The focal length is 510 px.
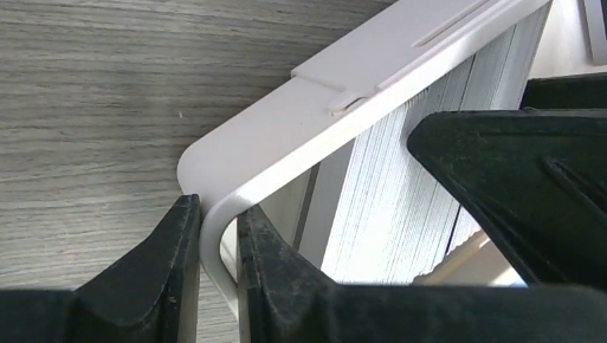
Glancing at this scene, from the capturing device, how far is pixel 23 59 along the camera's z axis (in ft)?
0.49

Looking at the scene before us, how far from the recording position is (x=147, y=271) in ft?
0.29

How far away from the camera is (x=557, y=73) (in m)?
0.27

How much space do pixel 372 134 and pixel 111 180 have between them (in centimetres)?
9.2

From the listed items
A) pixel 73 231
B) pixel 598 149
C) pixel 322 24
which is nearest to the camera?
pixel 598 149

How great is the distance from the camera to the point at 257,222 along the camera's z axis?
0.12m

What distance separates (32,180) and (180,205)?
0.217 feet

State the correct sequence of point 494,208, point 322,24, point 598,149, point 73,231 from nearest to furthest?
point 598,149
point 494,208
point 73,231
point 322,24

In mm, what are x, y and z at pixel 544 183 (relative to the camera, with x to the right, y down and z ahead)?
(58, 3, 135)

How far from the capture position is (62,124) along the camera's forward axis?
160 millimetres

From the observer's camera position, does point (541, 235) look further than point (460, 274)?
No

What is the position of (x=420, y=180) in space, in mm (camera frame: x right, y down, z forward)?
(36, 3, 169)

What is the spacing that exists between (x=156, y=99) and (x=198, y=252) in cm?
6.9

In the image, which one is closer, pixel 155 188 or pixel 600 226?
pixel 600 226

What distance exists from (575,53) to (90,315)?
280 millimetres

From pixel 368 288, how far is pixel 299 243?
13.0cm

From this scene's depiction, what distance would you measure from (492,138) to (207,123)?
96mm

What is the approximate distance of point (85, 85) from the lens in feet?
0.53

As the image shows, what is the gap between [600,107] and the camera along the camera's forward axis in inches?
7.05

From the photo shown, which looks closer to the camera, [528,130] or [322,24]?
[528,130]

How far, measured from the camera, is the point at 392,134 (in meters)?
0.16

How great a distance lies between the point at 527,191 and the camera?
0.453 ft

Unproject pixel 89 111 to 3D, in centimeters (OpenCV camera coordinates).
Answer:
(-7.2, -2.0, 16.4)
